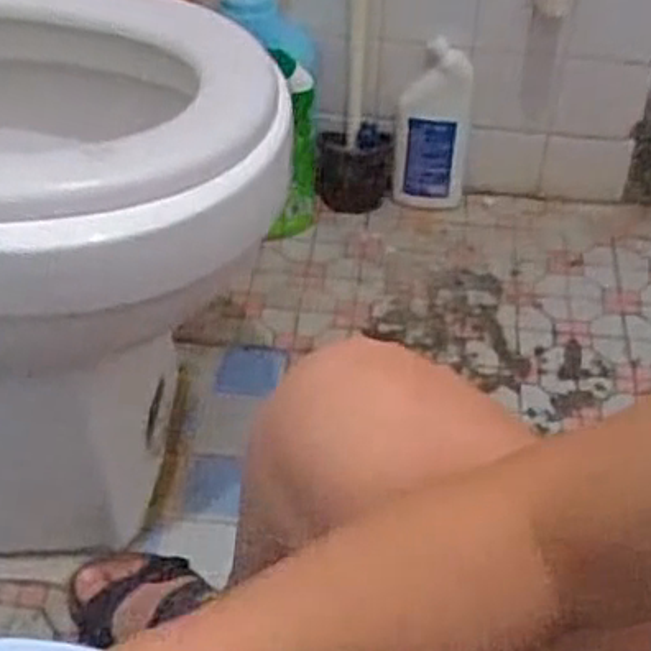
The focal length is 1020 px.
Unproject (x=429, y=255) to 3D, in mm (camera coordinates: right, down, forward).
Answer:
(130, -87, 1262)

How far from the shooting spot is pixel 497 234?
1304mm

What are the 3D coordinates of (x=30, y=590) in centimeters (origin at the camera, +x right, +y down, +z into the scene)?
(-25.6, 23.0, 92.8)

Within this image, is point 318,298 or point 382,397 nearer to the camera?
point 382,397

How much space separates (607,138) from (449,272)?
282 mm

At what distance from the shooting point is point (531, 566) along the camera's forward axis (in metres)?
0.386

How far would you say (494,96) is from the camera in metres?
1.236

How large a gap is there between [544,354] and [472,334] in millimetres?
84

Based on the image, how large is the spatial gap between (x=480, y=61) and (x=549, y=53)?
0.273ft

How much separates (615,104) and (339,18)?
36.8 centimetres

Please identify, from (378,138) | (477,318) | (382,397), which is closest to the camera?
(382,397)

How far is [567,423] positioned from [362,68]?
492 mm

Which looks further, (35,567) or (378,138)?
(378,138)

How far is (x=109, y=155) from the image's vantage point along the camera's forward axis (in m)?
0.676

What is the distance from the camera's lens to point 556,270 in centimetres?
124.3

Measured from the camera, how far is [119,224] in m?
0.648

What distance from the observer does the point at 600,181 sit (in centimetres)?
133.6

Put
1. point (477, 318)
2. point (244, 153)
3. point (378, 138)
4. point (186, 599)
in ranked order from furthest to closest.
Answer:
point (378, 138)
point (477, 318)
point (186, 599)
point (244, 153)

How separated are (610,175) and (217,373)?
601 millimetres

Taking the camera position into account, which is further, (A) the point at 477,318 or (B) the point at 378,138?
(B) the point at 378,138

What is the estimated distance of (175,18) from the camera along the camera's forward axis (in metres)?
0.799

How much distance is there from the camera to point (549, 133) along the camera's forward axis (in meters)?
1.283

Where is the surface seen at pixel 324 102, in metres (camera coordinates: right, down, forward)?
(-0.001, -0.276, 1.257)
